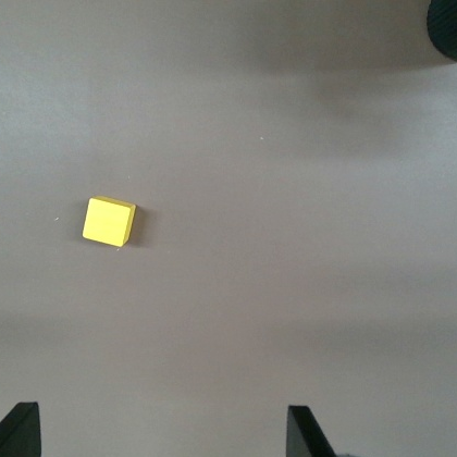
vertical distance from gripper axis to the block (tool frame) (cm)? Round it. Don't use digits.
Up by seven centimetres
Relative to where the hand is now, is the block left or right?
Left
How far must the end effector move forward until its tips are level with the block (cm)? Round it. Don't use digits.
Thirty-five centimetres
